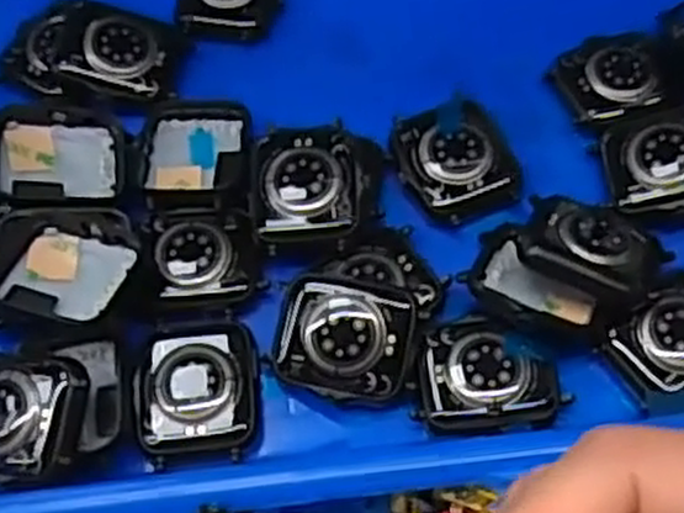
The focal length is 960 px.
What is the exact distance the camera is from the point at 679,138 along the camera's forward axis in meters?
0.313

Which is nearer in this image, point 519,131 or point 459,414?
point 459,414

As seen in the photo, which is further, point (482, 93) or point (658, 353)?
point (482, 93)

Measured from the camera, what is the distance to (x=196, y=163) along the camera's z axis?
33.3 centimetres

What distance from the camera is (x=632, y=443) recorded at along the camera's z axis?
0.170 m

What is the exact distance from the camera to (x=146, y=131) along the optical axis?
0.333 metres

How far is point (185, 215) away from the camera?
12.38 inches

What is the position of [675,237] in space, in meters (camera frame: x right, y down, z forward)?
(0.110, -0.006, 0.314)

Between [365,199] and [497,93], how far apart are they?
0.233 ft

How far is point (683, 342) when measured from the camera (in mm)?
288

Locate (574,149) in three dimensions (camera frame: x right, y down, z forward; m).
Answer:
(0.081, -0.037, 0.332)

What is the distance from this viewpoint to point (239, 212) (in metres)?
0.314

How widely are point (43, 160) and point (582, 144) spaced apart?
0.183 m

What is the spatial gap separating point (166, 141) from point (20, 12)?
85mm

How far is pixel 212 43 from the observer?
0.354 m

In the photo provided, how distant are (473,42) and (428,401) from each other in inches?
5.83

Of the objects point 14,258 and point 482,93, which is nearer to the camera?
point 14,258

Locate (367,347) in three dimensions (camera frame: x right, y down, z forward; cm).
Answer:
(0.8, 2.7, 28.7)

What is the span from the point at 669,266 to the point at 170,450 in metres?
0.166

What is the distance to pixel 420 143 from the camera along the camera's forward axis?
326mm

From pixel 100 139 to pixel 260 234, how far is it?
0.226ft
